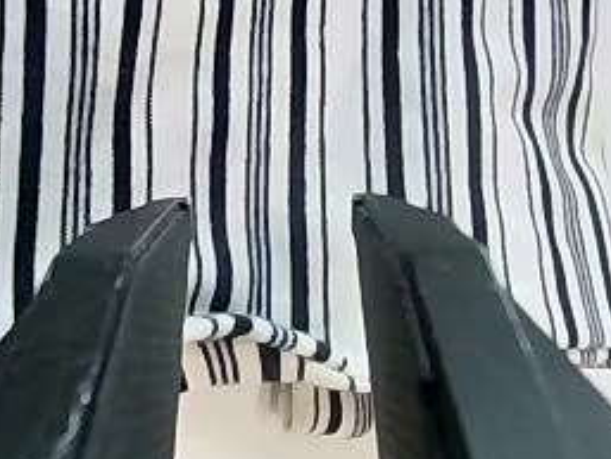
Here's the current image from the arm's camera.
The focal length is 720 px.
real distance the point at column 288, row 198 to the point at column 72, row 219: 49 millimetres
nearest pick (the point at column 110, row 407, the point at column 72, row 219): the point at column 110, row 407
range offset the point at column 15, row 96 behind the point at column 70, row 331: 71 millimetres
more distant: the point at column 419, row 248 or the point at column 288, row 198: the point at column 288, row 198
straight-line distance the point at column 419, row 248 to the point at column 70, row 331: 36 millimetres
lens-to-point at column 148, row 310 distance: 75 millimetres
